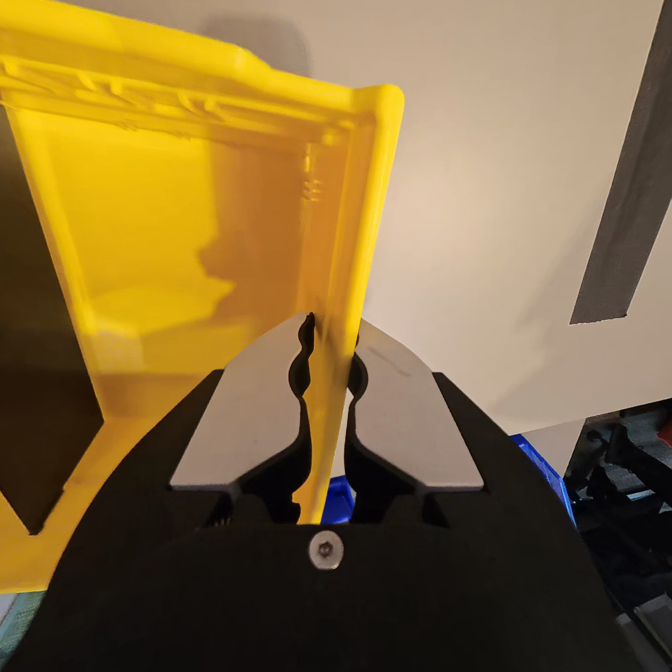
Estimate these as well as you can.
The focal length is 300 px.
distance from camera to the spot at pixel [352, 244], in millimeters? 95 mm.
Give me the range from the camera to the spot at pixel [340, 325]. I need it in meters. 0.106 m.
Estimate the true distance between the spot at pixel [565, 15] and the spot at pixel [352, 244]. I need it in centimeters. 17.1 cm.
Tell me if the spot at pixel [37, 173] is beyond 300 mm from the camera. No.
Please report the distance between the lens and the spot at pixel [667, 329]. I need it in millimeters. 267 mm.
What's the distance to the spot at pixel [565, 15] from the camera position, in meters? 0.149 m.
